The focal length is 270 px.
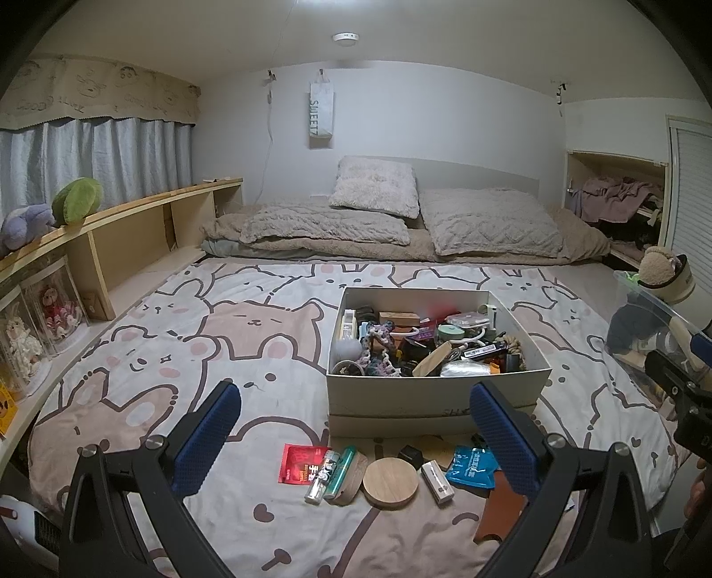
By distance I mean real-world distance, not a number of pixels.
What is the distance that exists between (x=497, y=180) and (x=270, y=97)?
4.315 feet

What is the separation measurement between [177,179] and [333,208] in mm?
860

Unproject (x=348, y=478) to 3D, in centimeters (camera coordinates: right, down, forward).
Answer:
(-0.5, 20.1, 27.2)

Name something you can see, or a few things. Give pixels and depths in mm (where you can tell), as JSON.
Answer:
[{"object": "red packet", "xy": [302, 463], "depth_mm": 307}, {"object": "small clear tube", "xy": [321, 476]}, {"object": "small black block", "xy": [411, 454], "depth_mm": 300}, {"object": "white box", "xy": [438, 402], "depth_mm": 316}, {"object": "round wooden lid", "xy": [390, 480], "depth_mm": 270}, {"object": "white stick-shaped case", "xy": [438, 477], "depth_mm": 265}]

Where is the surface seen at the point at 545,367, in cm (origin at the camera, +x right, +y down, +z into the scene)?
(26.9, 8.8, 30.6)

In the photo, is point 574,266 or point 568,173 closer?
point 574,266

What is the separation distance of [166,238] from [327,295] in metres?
0.909

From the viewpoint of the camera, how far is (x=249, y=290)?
30.33 inches

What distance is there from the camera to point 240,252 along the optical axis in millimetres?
1009

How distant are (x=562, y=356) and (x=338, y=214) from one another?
93.6cm

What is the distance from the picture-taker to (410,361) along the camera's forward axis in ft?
1.287

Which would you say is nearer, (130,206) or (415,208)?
(130,206)

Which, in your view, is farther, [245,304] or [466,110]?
[466,110]

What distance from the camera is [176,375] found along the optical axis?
1.396 ft

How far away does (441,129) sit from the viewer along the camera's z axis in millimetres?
1158

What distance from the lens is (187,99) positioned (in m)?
0.960

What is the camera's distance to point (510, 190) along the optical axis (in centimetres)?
117.2

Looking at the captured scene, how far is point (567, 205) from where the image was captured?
1.242m
